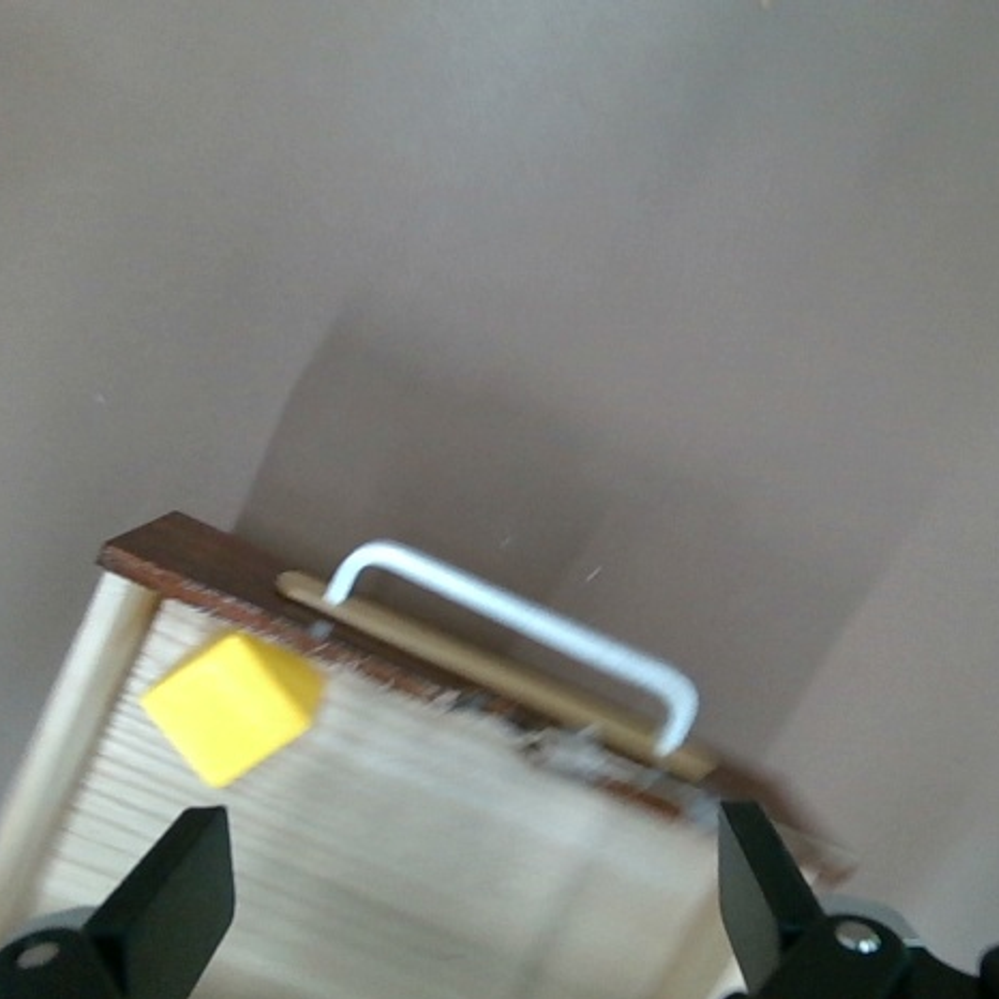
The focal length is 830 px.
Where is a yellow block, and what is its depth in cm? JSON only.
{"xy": [230, 704], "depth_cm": 32.5}
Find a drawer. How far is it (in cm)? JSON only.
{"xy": [421, 860], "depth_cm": 39.9}
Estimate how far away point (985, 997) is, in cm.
9.7
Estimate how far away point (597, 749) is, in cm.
32.5
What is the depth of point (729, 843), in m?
0.138
